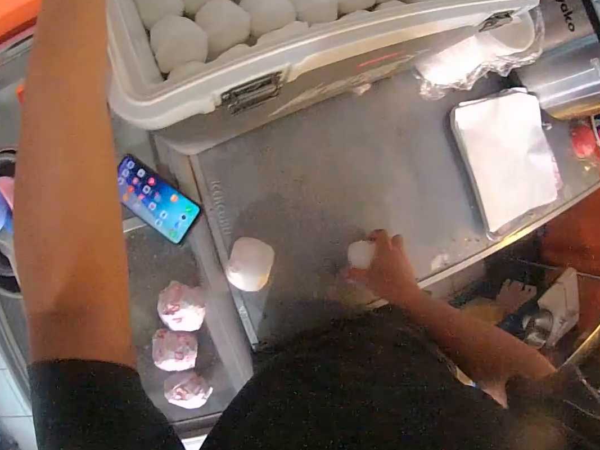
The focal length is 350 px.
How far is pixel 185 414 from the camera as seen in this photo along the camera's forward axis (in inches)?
23.65

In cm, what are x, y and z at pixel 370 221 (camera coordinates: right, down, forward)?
(12.9, -0.6, 62.1)

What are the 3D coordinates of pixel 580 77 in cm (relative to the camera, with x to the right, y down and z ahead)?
(66.8, -33.3, 55.9)

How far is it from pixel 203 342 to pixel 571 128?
1.073m

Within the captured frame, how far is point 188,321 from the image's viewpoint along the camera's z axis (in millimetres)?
537

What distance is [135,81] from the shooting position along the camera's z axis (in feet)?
0.701

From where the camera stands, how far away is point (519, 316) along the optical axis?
1.105 meters

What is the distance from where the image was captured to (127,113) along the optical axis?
8.14 inches

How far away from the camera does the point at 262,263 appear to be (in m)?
0.543

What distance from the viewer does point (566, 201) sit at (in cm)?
72.0

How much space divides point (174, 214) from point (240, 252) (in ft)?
0.407

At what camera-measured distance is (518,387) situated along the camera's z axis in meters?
0.331

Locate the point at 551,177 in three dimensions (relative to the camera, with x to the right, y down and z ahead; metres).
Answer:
(0.608, -0.101, 0.667)

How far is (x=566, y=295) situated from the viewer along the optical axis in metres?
1.045

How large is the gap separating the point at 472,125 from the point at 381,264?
1.145 feet
